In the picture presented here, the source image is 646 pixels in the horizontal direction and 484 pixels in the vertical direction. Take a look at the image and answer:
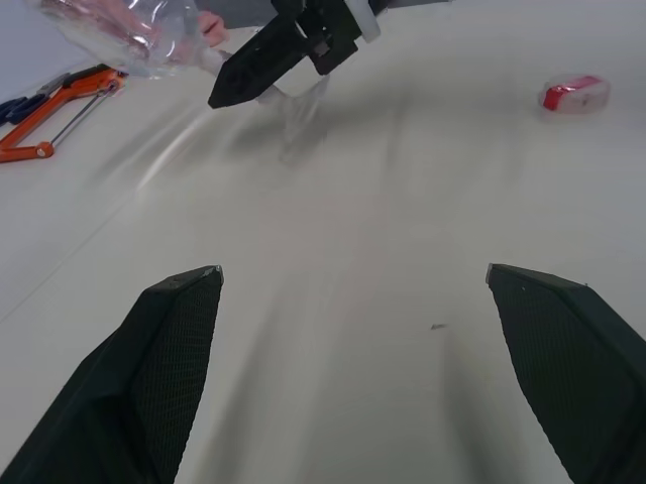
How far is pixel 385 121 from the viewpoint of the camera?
0.312 m

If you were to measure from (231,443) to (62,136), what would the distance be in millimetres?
427

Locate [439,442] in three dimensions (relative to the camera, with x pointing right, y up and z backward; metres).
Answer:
(0.040, -0.068, -0.136)

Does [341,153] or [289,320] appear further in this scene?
[341,153]

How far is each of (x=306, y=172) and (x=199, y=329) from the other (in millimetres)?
208

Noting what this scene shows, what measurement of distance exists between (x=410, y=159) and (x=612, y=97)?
6.02 inches

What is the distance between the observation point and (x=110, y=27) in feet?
0.793

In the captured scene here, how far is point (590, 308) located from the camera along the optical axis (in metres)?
0.070

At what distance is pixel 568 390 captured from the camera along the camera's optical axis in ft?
0.235

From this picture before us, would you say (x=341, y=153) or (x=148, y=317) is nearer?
(x=148, y=317)

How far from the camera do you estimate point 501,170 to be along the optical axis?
24.1 centimetres

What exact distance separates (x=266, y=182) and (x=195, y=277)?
0.668ft

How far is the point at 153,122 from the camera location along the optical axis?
41.4 cm

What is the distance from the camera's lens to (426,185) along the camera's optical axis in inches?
9.60

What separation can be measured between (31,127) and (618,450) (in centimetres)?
58.0

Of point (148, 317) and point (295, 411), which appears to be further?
point (295, 411)

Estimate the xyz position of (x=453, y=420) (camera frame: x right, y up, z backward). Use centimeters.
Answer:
(4.7, -6.2, -14.0)

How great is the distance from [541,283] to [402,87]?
0.311 metres

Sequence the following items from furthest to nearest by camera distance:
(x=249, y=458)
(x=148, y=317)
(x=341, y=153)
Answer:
(x=341, y=153), (x=249, y=458), (x=148, y=317)

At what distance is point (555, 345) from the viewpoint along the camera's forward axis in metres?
0.075

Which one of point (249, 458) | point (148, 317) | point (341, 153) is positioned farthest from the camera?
point (341, 153)

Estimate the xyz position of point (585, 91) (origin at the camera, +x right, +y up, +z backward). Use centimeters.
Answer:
(17.7, 10.4, -26.3)

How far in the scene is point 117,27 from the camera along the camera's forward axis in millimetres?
242
